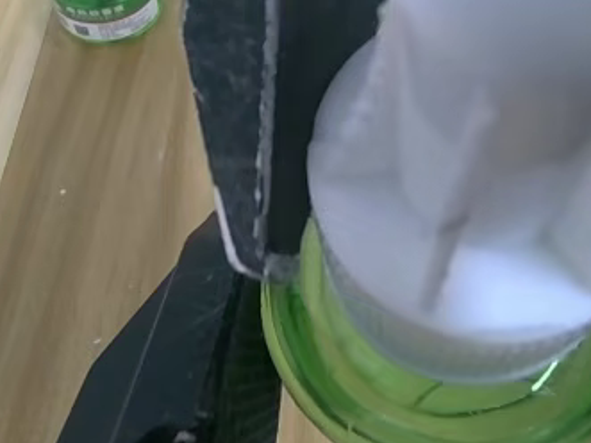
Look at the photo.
The front-to-back separation from the green bottle near (457, 408) back to the table near (31, 313) is 185 millimeters.
In the comparison between the spot at (295, 45) and the spot at (36, 108), the closer to the camera is the spot at (295, 45).
The distance between the lens and the spot at (334, 418) is 69 millimeters.
Between the table near (31, 313) and the spot at (341, 52), the distance is 212 millimeters.
The spot at (590, 363) sits 65 millimeters from the camera.
